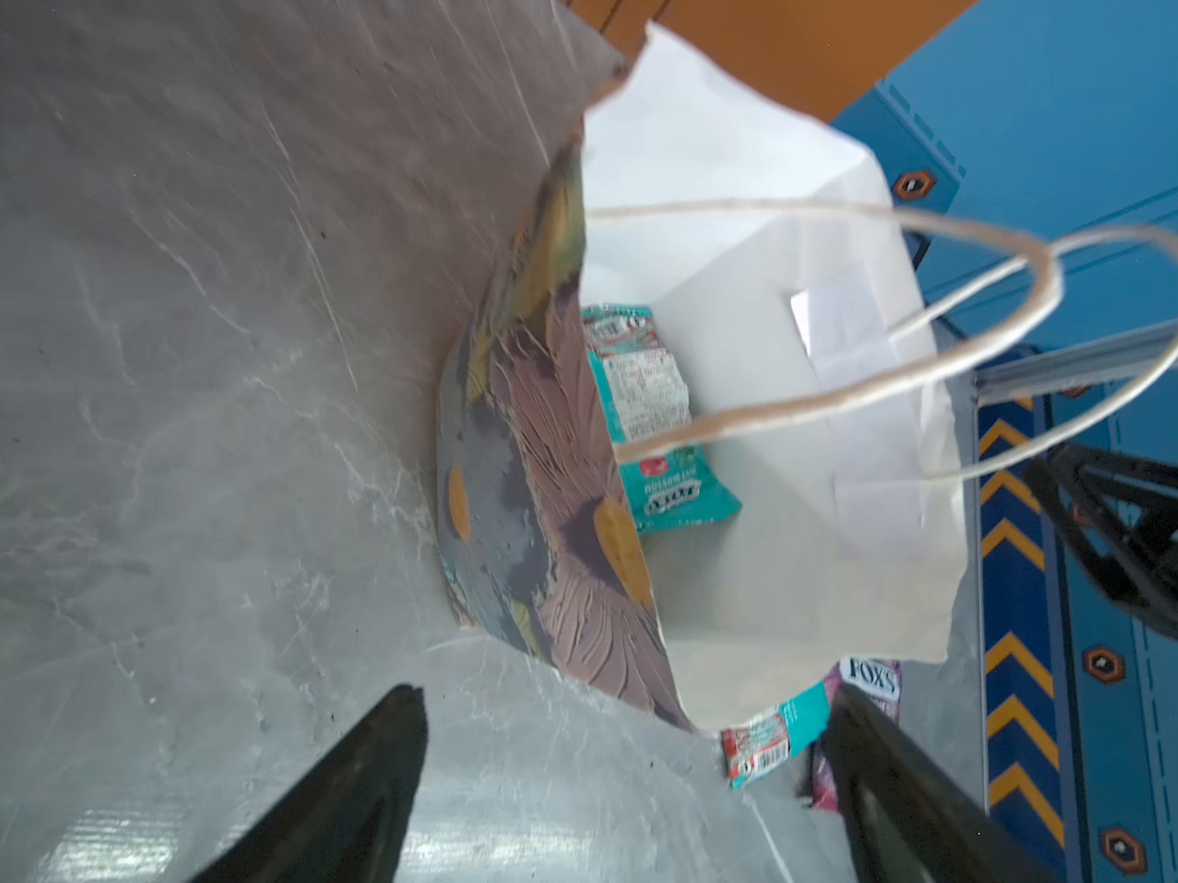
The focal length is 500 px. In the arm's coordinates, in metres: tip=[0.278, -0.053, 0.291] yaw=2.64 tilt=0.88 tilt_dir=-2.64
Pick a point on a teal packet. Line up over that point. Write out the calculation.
Teal packet: pixel (677, 494)
Where the gripper would land: (396, 604)
Offset right in the image ~ 0.126 m
Offset up in the image ~ 0.060 m
Image right, in the arm's axes = (cos(yaw), sin(yaw)) = (cos(2.64), sin(2.64)) = (-0.877, 0.481)
Image up, in the arm's axes = (-sin(yaw), cos(yaw)) = (-0.481, -0.877)
Move = offset right * image right + offset up * image up = 0.126 * (-0.877, 0.481) + 0.060 * (-0.481, -0.877) = (-0.139, 0.008) m
New position = tip + move = (0.278, -0.053) + (-0.139, 0.008) = (0.139, -0.045) m
Length of the move = sqrt((-0.139)**2 + 0.008**2) = 0.139 m
Lined up before moving (within 0.02 m)? 0.139 >= 0.02, so no
